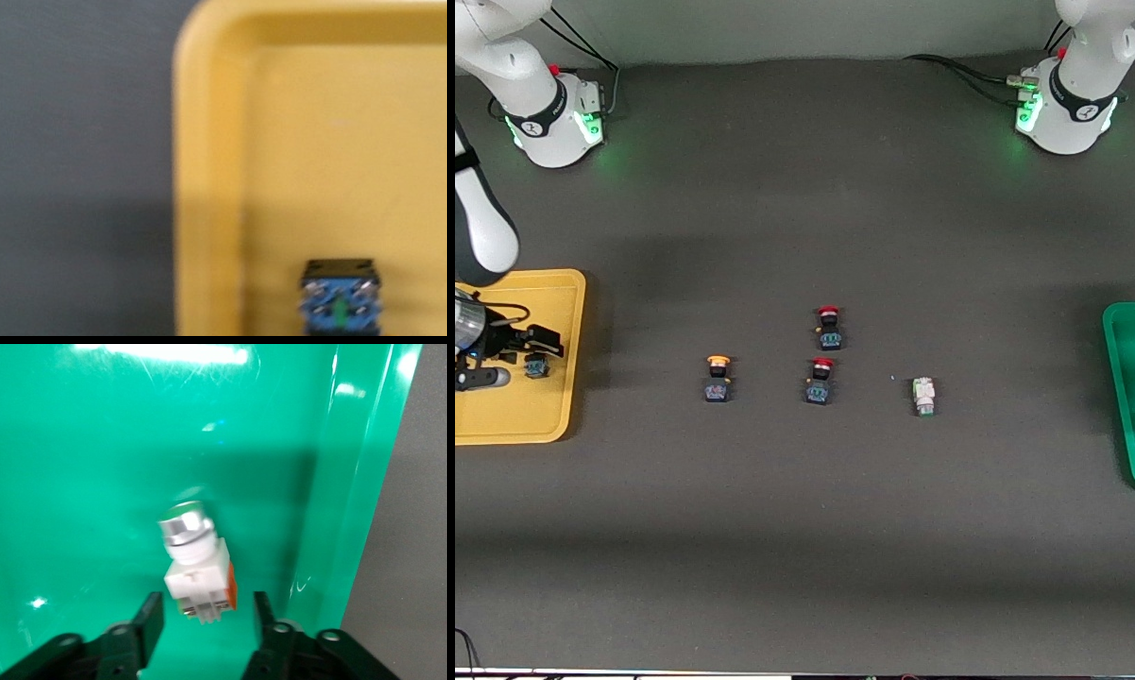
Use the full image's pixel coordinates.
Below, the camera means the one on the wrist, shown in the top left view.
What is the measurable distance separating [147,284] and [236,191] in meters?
0.08

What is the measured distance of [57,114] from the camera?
0.26 metres

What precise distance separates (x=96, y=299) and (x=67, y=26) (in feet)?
0.51

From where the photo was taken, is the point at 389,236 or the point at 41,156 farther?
the point at 41,156

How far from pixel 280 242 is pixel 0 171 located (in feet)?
0.56

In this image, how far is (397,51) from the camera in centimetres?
20.6

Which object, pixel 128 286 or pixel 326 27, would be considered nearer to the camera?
pixel 326 27

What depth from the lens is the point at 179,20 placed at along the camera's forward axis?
233 millimetres

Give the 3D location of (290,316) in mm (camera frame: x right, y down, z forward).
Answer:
(36, 79, 234)

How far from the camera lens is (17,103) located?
0.26 meters

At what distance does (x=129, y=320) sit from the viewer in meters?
0.26

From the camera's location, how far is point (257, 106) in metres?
0.22

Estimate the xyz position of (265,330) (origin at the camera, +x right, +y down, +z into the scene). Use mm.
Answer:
(22, 88, 238)

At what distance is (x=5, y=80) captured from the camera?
262 mm

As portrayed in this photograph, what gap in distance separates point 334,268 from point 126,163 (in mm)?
123

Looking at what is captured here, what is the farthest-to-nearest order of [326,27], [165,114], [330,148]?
[165,114]
[330,148]
[326,27]

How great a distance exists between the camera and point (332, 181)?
0.22 meters
